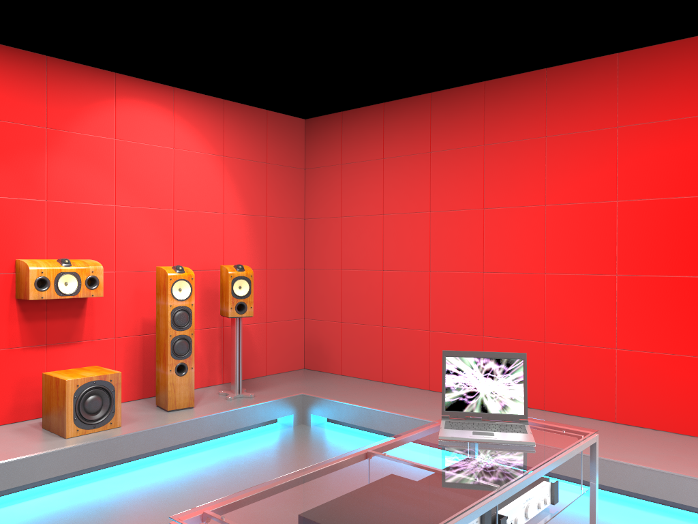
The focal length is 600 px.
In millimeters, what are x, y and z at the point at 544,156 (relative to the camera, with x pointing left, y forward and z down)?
(-1428, 4419, -770)

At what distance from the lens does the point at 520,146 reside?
4.54 meters

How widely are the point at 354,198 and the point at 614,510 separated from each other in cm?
335

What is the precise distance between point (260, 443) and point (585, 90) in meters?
3.42

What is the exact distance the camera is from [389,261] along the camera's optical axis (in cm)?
535

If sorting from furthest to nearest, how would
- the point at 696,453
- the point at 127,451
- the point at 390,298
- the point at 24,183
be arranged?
1. the point at 390,298
2. the point at 24,183
3. the point at 127,451
4. the point at 696,453

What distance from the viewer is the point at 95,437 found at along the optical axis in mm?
3716

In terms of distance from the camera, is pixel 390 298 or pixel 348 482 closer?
pixel 348 482

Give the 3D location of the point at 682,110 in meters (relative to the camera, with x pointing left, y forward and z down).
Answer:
(-2.11, 3.82, -0.96)

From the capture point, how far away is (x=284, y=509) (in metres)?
1.60

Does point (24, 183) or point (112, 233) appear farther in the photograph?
point (112, 233)

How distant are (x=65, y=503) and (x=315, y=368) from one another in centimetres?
292

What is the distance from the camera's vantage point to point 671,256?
12.7ft

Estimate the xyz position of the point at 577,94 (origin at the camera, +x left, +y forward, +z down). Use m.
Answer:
(-1.61, 4.26, -1.18)

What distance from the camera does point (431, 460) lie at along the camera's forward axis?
200 centimetres

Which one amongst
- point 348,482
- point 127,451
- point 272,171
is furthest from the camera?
point 272,171

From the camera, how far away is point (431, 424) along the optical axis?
2.43 m

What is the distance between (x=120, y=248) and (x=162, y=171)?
0.72 meters

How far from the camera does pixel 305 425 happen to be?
4.92 meters

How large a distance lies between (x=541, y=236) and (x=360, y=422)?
75.7 inches

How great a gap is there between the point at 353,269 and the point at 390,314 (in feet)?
1.93

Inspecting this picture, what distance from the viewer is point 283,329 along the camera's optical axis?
5852 millimetres

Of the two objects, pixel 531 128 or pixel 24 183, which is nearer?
pixel 24 183
